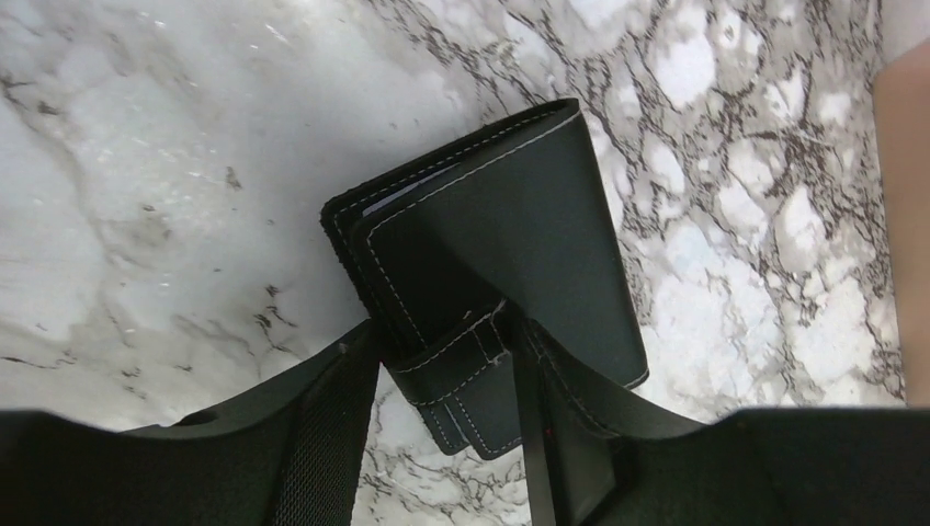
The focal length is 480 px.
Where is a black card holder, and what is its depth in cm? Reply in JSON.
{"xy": [495, 203], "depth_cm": 12.9}
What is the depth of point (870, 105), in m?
0.177
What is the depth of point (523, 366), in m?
0.117
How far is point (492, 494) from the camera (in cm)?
19.4
